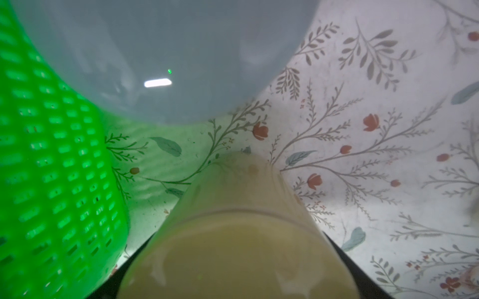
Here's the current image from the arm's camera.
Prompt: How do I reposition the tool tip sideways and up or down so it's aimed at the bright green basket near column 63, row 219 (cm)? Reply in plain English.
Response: 9.4 cm left and 1.5 cm up to line up with the bright green basket.

